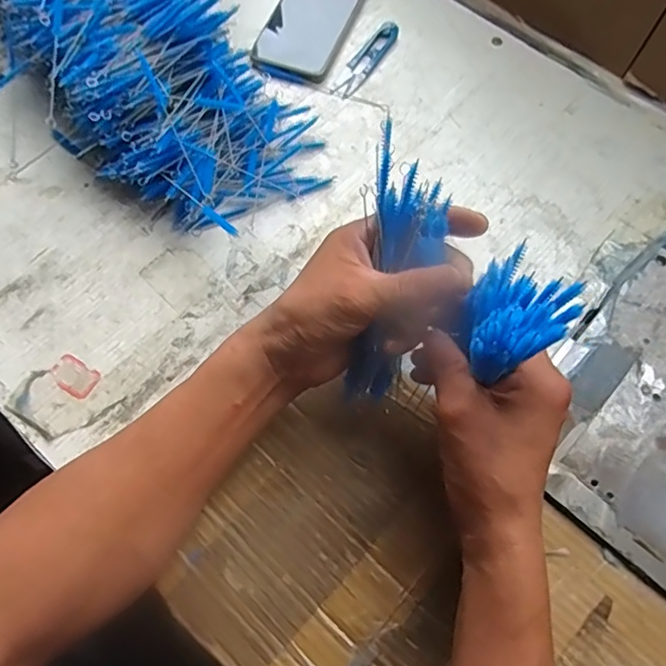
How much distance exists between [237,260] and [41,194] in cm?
18.8

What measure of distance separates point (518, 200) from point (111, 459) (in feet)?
1.26

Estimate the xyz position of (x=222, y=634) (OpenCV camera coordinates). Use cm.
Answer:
(-6.8, 18.6, 34.6)

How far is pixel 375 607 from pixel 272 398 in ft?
0.48

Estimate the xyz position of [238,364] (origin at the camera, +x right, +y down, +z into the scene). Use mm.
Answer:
(-58, 19, 342)

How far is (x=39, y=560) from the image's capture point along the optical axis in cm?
30.8

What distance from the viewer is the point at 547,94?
0.54 meters

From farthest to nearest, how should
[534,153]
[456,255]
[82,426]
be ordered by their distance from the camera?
1. [534,153]
2. [82,426]
3. [456,255]

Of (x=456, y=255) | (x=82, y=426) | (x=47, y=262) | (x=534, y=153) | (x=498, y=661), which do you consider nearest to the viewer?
(x=498, y=661)

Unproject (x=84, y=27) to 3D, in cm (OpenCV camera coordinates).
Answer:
(-21.1, -25.9, 47.4)

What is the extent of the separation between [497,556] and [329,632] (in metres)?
0.13

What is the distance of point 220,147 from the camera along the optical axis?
18.30 inches

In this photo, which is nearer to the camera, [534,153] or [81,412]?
[81,412]

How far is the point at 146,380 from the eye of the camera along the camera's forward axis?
0.42 metres

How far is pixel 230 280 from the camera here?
0.45 meters

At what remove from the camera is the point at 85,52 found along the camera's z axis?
1.522ft

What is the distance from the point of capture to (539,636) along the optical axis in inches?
11.07

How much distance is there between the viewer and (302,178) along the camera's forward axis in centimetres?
49.1

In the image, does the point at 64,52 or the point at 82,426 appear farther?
the point at 64,52

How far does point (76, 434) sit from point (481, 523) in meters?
0.28

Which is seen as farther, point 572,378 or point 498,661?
point 572,378

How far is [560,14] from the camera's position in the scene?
0.58 metres

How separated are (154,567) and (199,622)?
0.04 m
